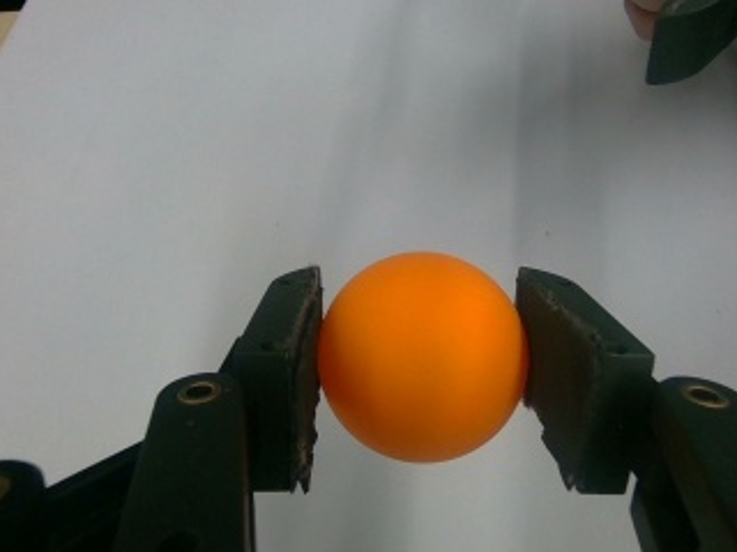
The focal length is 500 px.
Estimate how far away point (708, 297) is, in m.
0.21
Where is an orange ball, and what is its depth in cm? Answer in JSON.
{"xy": [420, 341], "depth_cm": 7.2}
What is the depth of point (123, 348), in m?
0.25
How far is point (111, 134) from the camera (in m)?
0.31
